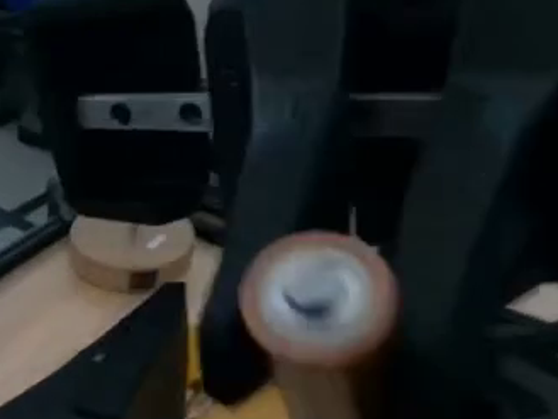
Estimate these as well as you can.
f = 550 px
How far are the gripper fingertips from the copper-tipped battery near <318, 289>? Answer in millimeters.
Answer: approx. 47 mm
